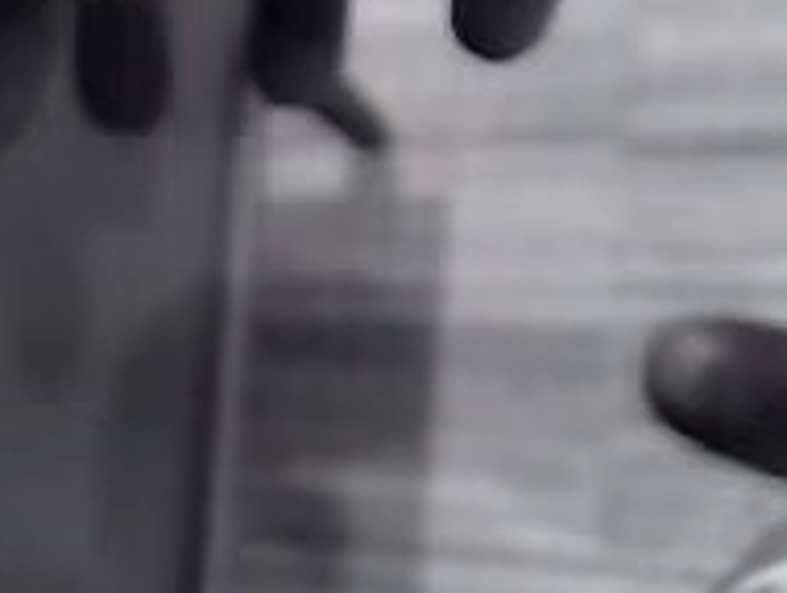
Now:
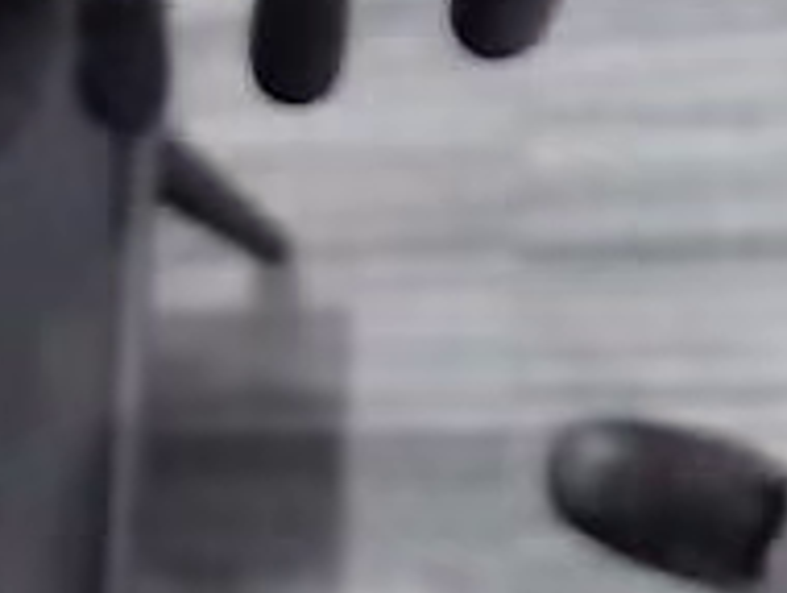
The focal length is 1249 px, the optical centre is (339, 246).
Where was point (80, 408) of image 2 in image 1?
[189, 281]
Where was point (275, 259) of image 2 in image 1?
[374, 146]
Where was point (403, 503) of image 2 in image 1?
[495, 396]
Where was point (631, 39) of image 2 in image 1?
out of view
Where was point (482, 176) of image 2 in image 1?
[589, 64]
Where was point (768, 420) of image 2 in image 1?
out of view
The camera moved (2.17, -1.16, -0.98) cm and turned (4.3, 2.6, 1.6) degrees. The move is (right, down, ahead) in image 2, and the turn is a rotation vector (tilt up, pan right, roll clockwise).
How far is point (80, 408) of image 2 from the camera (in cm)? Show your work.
In image 1: (189, 281)
Lens distortion: small
With the camera's turn undone = (189, 281) rotated by (-4.3, -2.6, -1.6) degrees = (133, 381)
Shift in x = 133 - 80 = 53 px
Pixels from centre = 133 - 339 = -206 px
Depth = (focal length * move right - pixels from centre * move ahead) / shift = (1249 * 2.17 - (-206) * (-0.98)) / 53 = (2710.33 - 201.88) / 53 = 2508.45 / 53 = 47.3 cm
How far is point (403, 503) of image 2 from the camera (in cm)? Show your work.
In image 1: (495, 396)
Lens distortion: small
With the camera's turn undone = (495, 396) rotated by (-4.3, -2.6, -1.6) degrees = (445, 488)
Shift in x = 445 - 403 = 42 px
Pixels from centre = 445 - 339 = 106 px
Depth = (focal length * move right - pixels from centre * move ahead) / shift = (1249 * 2.17 - 106 * (-0.98)) / 42 = (2710.33 - (-103.88)) / 42 = 2814.21 / 42 = 67.0 cm
